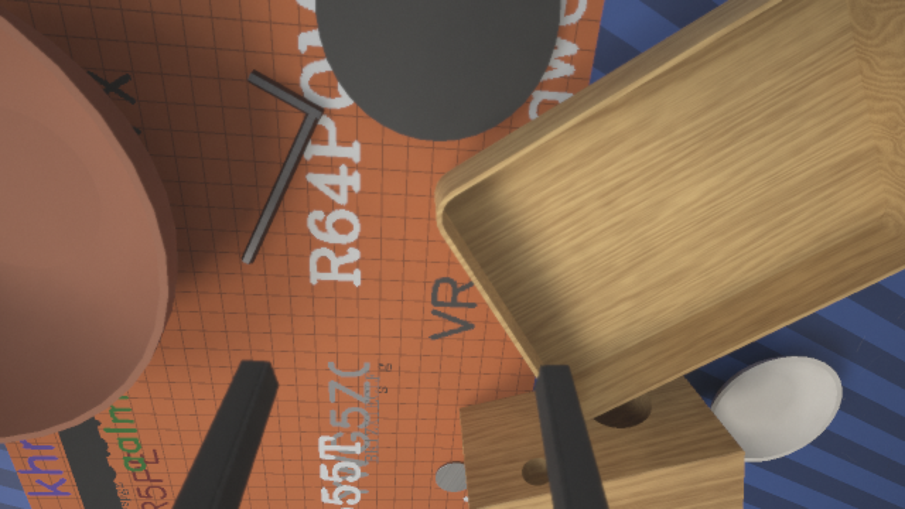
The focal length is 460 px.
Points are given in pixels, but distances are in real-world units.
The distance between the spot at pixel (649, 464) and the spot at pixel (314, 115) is 0.218 meters.
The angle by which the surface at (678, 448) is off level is 90°.
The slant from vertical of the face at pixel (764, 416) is 90°.
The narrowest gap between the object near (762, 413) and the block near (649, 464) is 0.012 meters.
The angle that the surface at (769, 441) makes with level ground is 44°.
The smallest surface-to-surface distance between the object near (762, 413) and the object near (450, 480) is 0.143 meters.
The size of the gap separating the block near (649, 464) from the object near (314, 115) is 0.143 meters.
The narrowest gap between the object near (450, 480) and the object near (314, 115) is 0.172 meters.
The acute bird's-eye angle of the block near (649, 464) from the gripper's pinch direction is 15°.
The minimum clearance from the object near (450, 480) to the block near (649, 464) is 0.005 meters.
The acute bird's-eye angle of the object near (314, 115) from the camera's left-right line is 60°.
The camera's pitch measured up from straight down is 24°.
